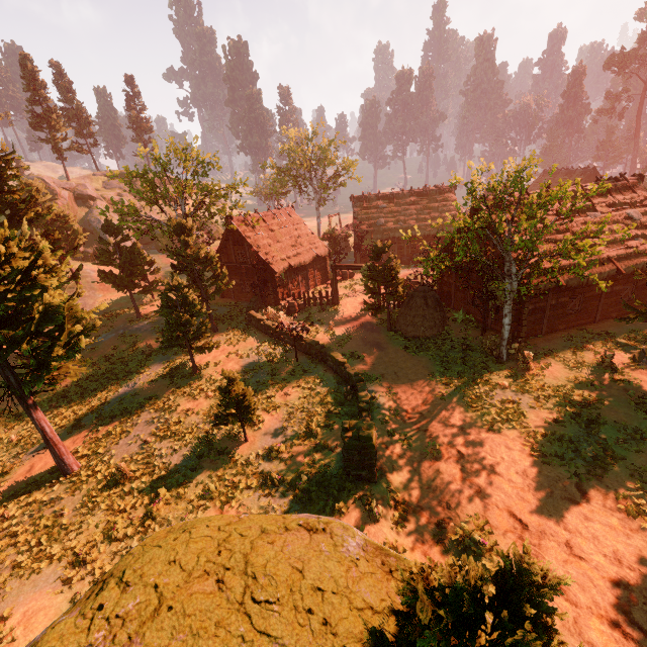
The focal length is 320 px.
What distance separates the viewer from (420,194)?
39.6 metres

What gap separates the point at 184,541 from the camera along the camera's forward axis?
5195mm

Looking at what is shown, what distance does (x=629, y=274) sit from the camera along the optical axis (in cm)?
1953

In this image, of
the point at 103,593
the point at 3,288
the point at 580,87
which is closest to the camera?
the point at 103,593

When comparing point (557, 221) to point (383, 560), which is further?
point (557, 221)

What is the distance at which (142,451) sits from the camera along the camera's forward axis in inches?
563

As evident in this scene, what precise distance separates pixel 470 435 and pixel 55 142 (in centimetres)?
6636

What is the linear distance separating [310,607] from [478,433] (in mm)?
10865

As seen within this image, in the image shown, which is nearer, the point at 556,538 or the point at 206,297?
the point at 556,538

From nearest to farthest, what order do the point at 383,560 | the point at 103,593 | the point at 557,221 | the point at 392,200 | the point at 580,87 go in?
the point at 103,593 < the point at 383,560 < the point at 557,221 < the point at 392,200 < the point at 580,87

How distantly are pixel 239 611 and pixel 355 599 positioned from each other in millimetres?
1786

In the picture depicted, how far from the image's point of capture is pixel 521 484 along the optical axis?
11031mm

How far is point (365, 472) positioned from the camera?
37.4 ft

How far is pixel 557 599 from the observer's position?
313 inches

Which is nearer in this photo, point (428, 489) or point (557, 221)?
point (428, 489)

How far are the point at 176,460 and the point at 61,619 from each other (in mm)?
10451

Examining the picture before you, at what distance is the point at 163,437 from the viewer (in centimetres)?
1506

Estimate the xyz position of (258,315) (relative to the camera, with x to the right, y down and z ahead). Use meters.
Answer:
(-4.98, -0.58, 24.72)

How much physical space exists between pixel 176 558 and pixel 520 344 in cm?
1818

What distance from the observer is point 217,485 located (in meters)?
12.1

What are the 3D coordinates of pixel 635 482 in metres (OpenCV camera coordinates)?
(10.11, 5.16, 10.48)

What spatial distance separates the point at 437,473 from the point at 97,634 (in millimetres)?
10753

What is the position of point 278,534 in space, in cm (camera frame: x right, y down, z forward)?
(-79, 369, 567)
